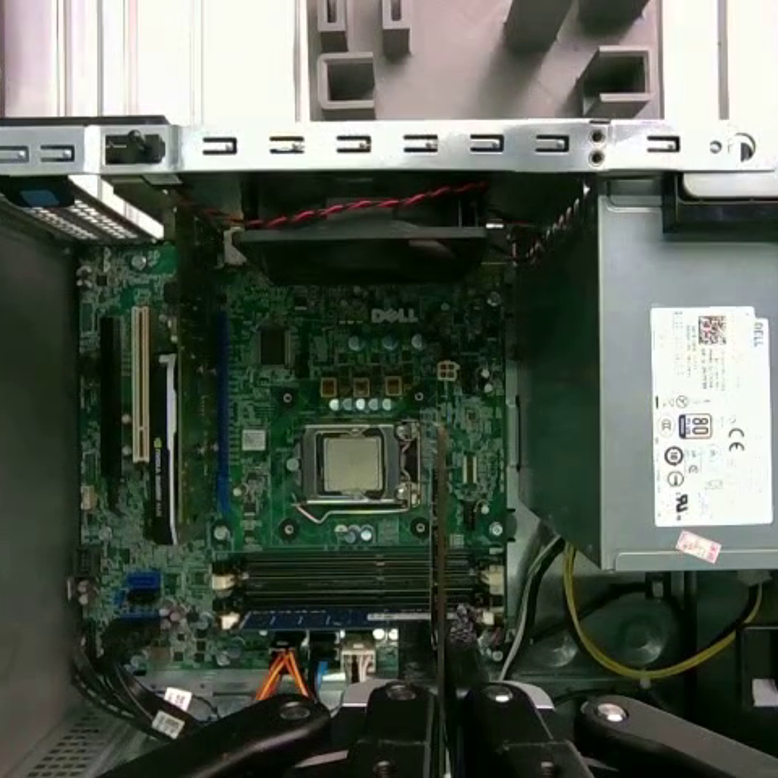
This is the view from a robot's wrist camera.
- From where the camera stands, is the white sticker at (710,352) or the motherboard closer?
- The white sticker.
